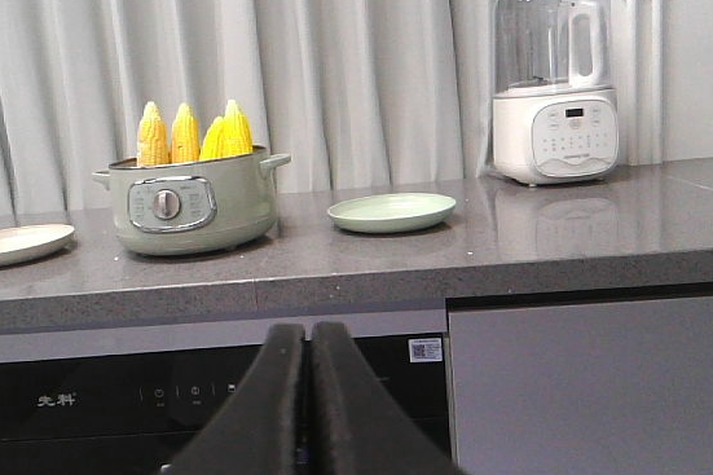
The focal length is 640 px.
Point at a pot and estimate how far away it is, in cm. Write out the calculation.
Location: (210, 205)
Edges: (112, 210), (275, 195)
Span in pixels = √((275 − 112)² + (210 − 195)²) = 164 px
Real span ≈ 23.5 cm
Distance from the camera = focal length × real span ÷ span in pixels = 640 × 23.5 ÷ 164 = 91.7 cm
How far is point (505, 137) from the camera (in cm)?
121.0
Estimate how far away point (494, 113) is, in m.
1.259
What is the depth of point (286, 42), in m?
1.342
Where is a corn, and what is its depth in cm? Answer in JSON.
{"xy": [184, 127], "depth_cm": 104.0}
